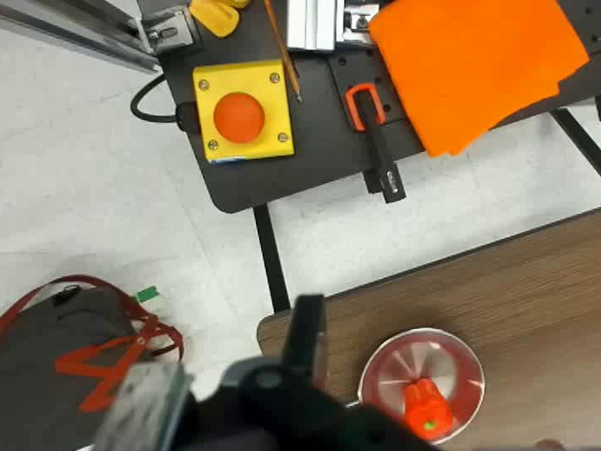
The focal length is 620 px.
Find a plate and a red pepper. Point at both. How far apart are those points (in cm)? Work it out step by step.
Plate: pixel (386, 369), depth ≈ 68.7 cm
Red pepper: pixel (427, 410), depth ≈ 66.0 cm
Gap across the image ≈ 5.8 cm
Depth gap = 68.7 − 66.0 = 2.7 cm
Distance = √(gap across the image² + depth gap²) = √(5.8² + 2.7²) = 6.4 cm
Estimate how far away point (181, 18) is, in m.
0.55
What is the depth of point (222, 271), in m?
1.36
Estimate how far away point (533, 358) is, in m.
0.72
